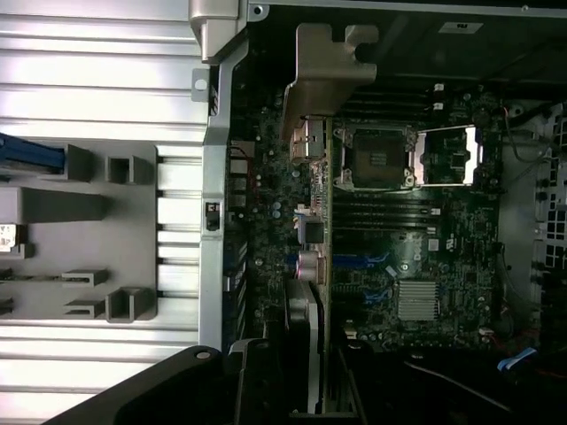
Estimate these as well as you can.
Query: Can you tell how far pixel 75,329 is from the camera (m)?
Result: 0.41 meters
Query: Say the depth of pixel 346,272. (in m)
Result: 0.40 meters
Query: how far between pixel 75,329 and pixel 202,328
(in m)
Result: 0.26 meters
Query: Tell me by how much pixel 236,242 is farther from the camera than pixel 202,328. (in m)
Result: 0.06 meters
